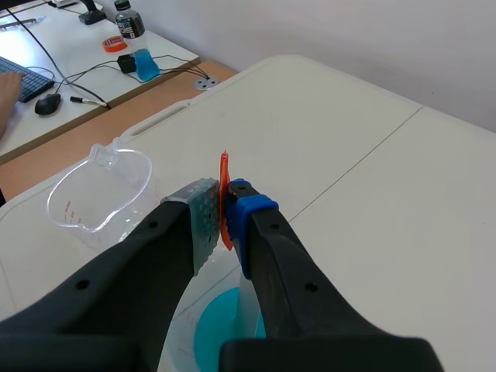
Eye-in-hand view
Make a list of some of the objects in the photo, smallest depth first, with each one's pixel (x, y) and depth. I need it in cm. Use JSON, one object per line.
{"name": "clear plastic measuring cup", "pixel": [101, 200], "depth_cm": 30.5}
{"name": "plastic bottle", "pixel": [129, 22], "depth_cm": 82.5}
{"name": "black computer mouse", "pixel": [46, 105], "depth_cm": 88.5}
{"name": "black keyboard", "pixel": [33, 84], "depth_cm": 98.8}

